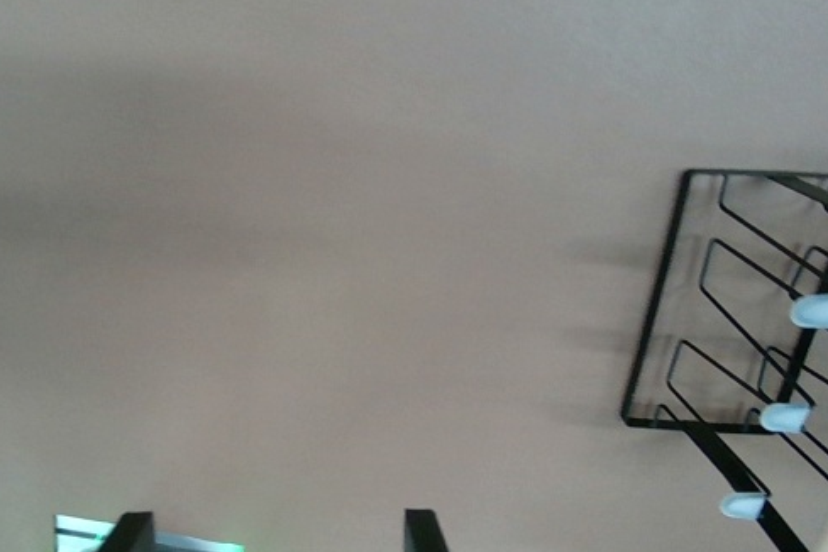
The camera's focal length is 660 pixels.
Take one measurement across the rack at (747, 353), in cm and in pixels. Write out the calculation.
Actual size ≈ 24.5 cm
Opposite edges: (739, 171), (739, 518)
Size in the image = 518 − 171 = 347 px
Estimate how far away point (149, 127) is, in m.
0.49
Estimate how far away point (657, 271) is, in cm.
51.5
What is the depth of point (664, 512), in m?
0.61
